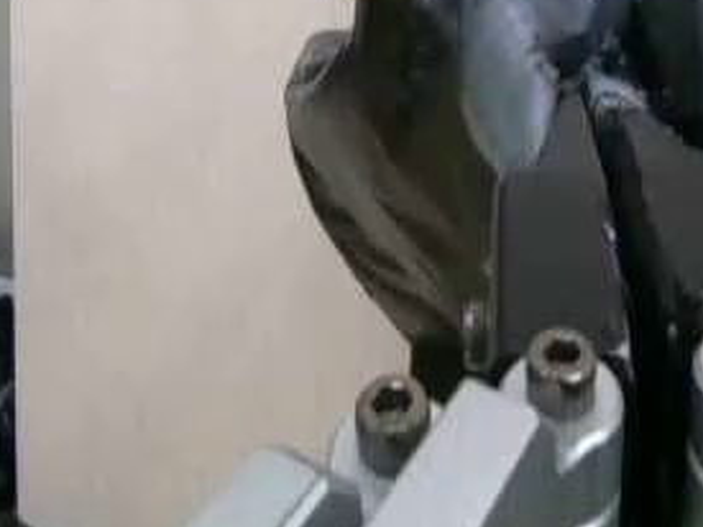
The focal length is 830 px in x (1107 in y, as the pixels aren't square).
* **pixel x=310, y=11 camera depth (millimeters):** 575
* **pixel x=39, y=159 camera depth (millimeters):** 777
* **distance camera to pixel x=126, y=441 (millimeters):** 767
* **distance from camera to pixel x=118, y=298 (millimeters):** 743
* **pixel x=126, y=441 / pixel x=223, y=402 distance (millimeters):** 122
